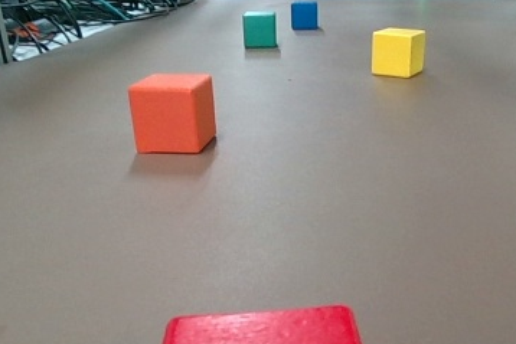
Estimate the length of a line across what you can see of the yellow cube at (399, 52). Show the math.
True size ≈ 6.3 cm
Edge pixels: (372, 52), (424, 52)
Size in the image = 424 − 372 = 52 px
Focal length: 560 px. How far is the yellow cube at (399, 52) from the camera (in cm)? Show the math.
Depth = focal length × true size / size in the image = 560 × 6.3 / 52 = 67.8 cm
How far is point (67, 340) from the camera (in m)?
0.21
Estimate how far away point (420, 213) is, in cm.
31.7
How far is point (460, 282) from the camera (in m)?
0.25
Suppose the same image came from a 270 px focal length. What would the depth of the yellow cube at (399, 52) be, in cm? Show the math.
Depth = focal length × true size / size in the image = 270 × 6.3 / 52 = 32.7 cm
